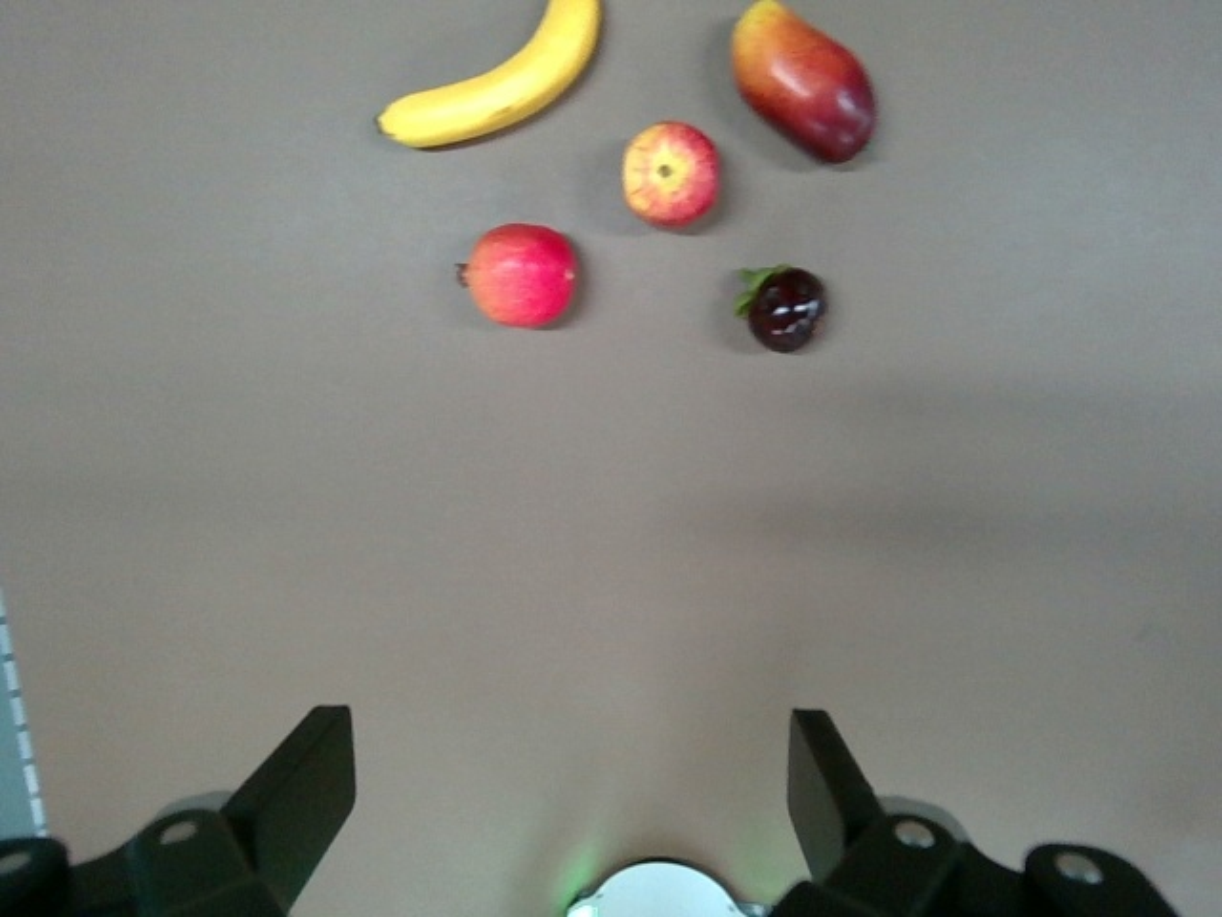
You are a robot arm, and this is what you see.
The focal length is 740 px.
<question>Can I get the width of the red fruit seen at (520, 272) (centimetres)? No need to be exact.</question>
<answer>about 9 centimetres</answer>
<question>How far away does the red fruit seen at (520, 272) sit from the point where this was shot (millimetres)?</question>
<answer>about 524 millimetres</answer>
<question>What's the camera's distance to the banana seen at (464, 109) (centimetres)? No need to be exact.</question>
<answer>about 53 centimetres</answer>
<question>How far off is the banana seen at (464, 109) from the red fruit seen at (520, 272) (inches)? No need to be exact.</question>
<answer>about 5 inches</answer>
